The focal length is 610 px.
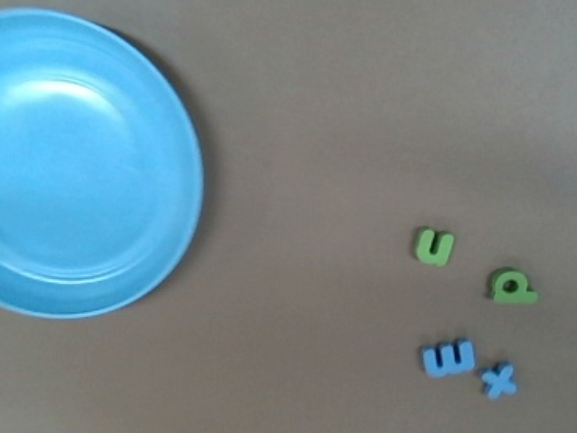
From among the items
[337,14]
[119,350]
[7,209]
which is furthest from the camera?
[119,350]

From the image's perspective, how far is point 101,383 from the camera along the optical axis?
1.506 feet

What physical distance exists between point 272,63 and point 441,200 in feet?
0.486

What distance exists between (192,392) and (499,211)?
0.869ft

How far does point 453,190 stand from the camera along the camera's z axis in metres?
0.422

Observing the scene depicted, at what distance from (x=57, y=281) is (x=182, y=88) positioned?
0.530 feet

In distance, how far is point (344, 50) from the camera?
1.312 ft

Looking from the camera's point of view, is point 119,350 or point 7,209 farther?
point 119,350

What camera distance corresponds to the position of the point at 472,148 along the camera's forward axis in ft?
1.361

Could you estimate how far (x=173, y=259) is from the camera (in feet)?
1.341

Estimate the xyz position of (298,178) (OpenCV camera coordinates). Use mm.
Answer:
(7, -26, 420)

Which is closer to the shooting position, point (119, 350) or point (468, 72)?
point (468, 72)

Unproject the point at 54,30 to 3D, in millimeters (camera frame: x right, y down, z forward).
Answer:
(-144, -114, 382)

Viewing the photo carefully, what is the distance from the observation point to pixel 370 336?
0.449 m

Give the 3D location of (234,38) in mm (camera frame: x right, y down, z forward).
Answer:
(-35, -114, 398)

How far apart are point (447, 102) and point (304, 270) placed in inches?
5.94

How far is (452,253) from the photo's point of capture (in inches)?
17.07

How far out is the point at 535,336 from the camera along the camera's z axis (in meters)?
0.450

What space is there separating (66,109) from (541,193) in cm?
32.7

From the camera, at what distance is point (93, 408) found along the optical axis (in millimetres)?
465

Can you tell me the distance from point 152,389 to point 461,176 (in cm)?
27.8

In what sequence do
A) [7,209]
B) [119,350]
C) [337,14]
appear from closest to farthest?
[337,14], [7,209], [119,350]

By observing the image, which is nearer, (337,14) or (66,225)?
(337,14)
